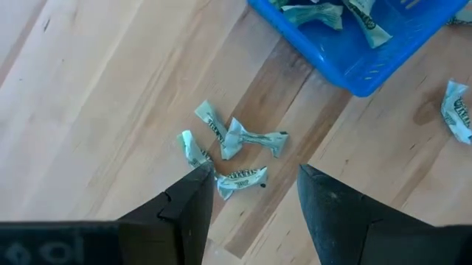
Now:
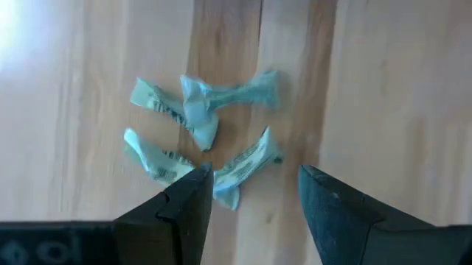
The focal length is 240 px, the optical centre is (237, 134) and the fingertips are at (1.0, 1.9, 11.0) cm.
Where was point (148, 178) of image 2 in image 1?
[185, 161]
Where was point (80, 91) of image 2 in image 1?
[163, 85]
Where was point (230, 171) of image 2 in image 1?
[234, 180]
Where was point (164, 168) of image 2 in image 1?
[196, 160]
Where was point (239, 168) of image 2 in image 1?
[240, 181]
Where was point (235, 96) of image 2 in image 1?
[257, 141]
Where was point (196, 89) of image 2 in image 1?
[238, 128]
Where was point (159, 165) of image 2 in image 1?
[195, 157]
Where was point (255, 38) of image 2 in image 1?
[285, 108]
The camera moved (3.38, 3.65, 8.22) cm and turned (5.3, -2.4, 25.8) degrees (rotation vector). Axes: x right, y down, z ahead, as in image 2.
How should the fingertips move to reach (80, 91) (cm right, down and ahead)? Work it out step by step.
Match in image 1: (163, 85)
Lens distortion: small
Without the rotation = (163, 85) rotated by (-5.3, 2.4, -25.8) degrees = (165, 141)
Shift in x = 165 - 80 = 85 px
Pixels from centre = 165 - 237 = -72 px
Depth = (focal length * move right - pixels from centre * move ahead) / shift = (240 * 3.38 - (-72) * 8.22) / 85 = (811.2 - (-591.84)) / 85 = 1403.04 / 85 = 16.5 cm
Right of the camera ≈ -11.0 cm
Down from the camera ≈ -3.0 cm
Offset = (right, down, depth) - fingertips = (-11.0, -3.0, 16.5) - (1.0, 1.9, 11.0) = (-12.0, -4.9, 5.5) cm
Between the fingers? no
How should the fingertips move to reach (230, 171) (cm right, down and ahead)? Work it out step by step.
Match in image 1: (234, 180)
Lens distortion: small
Without the rotation = (234, 180) rotated by (-5.3, 2.4, -25.8) degrees = (270, 197)
Shift in x = 270 - 230 = 40 px
Pixels from centre = 270 - 237 = 33 px
Depth = (focal length * move right - pixels from centre * move ahead) / shift = (240 * 3.38 - 33 * 8.22) / 40 = (811.2 - 271.26) / 40 = 539.94 / 40 = 13.5 cm
Right of the camera = (x - centre x) * depth / focal length = (230 - 237) * 13.5 / 240 = -0.4 cm
Down from the camera = (y - centre y) * depth / focal length = (171 - 134) * 13.5 / 240 = 2.1 cm
Offset = (right, down, depth) - fingertips = (-0.4, 2.1, 13.5) - (1.0, 1.9, 11.0) = (-1.4, 0.2, 2.5) cm
Between the fingers? no
